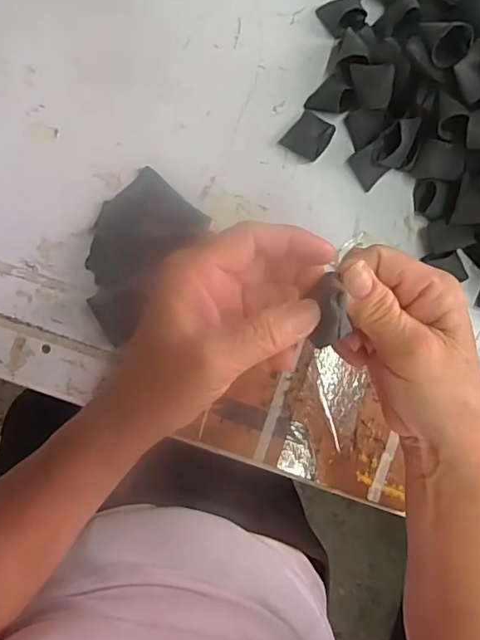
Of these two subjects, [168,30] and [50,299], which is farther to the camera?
[168,30]

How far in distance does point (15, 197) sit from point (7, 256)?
56mm

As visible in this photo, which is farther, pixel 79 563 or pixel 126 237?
pixel 126 237

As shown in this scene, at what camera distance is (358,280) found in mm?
238

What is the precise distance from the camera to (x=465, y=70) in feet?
1.403

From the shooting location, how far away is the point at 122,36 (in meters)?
0.499

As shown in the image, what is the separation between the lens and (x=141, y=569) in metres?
0.382

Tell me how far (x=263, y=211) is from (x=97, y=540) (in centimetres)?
32.1

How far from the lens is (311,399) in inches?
17.66

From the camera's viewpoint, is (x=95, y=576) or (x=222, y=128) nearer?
(x=95, y=576)

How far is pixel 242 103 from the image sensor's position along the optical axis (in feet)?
1.633

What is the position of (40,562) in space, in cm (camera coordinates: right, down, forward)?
(-11.3, 13.7, 28.4)

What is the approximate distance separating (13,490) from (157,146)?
34.1 cm

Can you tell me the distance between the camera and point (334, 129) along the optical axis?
0.488 meters

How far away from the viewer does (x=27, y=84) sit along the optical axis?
0.485 meters

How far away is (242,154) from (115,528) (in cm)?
35.5

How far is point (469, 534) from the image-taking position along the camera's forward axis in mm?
272

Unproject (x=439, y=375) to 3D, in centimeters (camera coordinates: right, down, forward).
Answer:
(9.2, 2.6, 23.7)

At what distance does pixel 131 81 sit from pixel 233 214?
0.531 ft

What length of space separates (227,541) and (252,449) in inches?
3.06

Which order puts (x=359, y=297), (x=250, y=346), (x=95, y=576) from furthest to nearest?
(x=95, y=576)
(x=359, y=297)
(x=250, y=346)

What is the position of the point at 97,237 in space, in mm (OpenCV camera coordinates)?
(-131, -75, 468)

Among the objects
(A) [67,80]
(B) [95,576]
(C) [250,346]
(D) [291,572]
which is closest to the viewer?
(C) [250,346]
